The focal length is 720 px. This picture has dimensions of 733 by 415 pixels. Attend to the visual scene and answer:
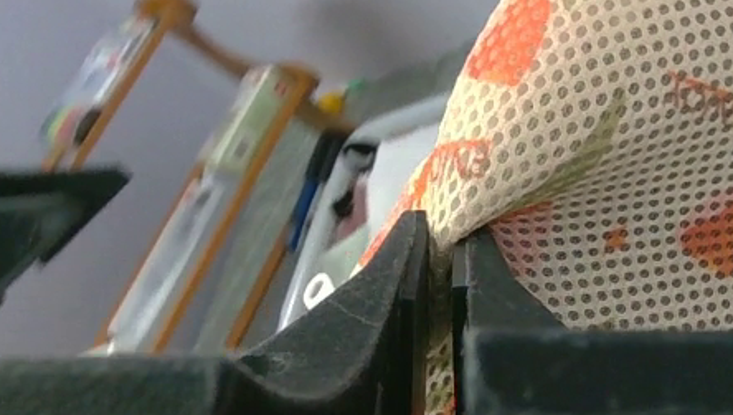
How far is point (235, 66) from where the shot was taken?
2.688ft

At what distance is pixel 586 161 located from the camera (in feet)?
0.415

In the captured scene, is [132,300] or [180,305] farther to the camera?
[132,300]

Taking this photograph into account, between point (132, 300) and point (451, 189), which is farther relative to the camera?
point (132, 300)

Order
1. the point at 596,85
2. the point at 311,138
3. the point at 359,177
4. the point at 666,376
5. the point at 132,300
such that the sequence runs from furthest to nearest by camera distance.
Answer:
the point at 311,138 → the point at 132,300 → the point at 359,177 → the point at 596,85 → the point at 666,376

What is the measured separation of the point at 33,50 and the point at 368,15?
431 mm

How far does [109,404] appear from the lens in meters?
0.035

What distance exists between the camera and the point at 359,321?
3.56 inches

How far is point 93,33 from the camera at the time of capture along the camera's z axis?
101.8 centimetres

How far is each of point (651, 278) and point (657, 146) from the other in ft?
0.082

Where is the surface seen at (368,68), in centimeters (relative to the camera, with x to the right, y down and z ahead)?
(0.5, -18.9, 97.5)

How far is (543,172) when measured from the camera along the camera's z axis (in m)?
0.126

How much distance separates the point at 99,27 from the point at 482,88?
0.996 metres

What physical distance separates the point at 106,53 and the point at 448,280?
0.712 meters

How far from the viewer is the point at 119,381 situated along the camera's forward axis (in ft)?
0.116

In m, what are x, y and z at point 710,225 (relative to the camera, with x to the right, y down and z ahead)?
(0.067, 0.004, 0.132)

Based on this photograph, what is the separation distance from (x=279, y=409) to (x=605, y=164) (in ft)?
0.329

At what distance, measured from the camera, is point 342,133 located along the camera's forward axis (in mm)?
832

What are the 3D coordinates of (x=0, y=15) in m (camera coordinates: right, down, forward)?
(-0.448, -0.240, 0.943)

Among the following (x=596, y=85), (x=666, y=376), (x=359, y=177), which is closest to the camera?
(x=666, y=376)

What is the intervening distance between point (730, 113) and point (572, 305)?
0.158ft

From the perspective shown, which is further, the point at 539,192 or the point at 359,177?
the point at 359,177

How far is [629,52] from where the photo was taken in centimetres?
12.5
